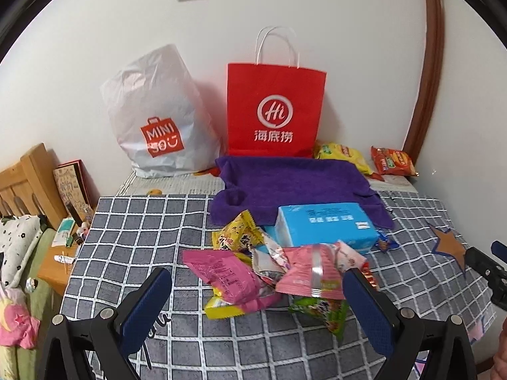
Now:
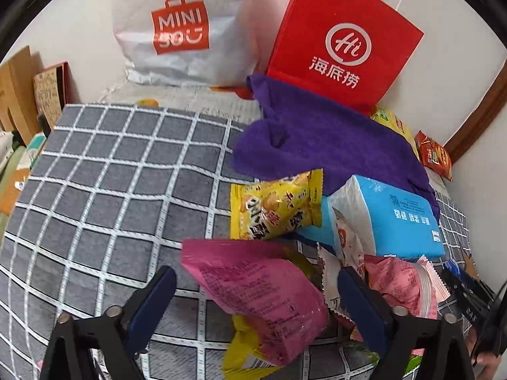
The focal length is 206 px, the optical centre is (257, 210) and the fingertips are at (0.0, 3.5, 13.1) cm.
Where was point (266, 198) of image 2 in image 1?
[225, 232]
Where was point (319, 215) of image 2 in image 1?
[261, 236]
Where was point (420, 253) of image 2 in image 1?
[337, 239]
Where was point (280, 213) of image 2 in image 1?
[233, 238]
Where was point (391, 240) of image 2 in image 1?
[305, 236]
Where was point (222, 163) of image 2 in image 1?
[205, 222]
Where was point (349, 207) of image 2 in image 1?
[280, 226]
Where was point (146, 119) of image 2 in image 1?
[156, 203]
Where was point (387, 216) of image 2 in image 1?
[302, 223]
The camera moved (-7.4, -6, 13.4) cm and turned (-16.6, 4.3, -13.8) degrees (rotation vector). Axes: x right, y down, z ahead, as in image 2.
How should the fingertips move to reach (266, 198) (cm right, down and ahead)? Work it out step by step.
In image 1: (225, 232)
Lens distortion: small
Corrected for the turn = (225, 232) rotated by (16.6, -4.3, 13.8) degrees = (211, 162)
Parallax in x = 211 − 266 = -55 px
Pixels from centre = 211 − 257 = -46 px
Depth = (focal length × move right − pixels from centre × move ahead) / parallax = (206 × (-7.4) − (-46) × 13.4) / (-55) = (-1524.4 − (-616.4)) / (-55) = -908 / (-55) = 16.5 cm
Right of the camera = (x − centre x) × depth / focal length = (266 − 257) × 16.5 / 206 = 0.7 cm
Down from the camera = (y − centre y) × depth / focal length = (198 − 210) × 16.5 / 206 = -1.0 cm
From the fingertips = (right, down, depth) − fingertips = (0.7, -1.0, 16.5) − (0.0, 3.5, 13.1) = (0.7, -4.5, 3.4) cm
Would the fingertips close on that exact spot? no
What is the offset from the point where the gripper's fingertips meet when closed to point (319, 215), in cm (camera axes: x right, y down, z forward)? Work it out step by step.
In image 1: (261, 236)
Lens distortion: small
Corrected for the turn = (261, 236) rotated by (16.6, -4.3, 13.8) degrees = (246, 175)
Parallax in x = 246 − 319 = -73 px
Pixels from centre = 246 − 257 = -11 px
Depth = (focal length × move right − pixels from centre × move ahead) / parallax = (206 × (-7.4) − (-11) × 13.4) / (-73) = (-1524.4 − (-147.4)) / (-73) = -1377 / (-73) = 18.9 cm
Right of the camera ≈ 5.8 cm
Down from the camera ≈ 0.4 cm
From the fingertips = (right, down, depth) − fingertips = (5.8, 0.4, 18.9) − (0.0, 3.5, 13.1) = (5.8, -3.1, 5.8) cm
Would the fingertips close on that exact spot? no
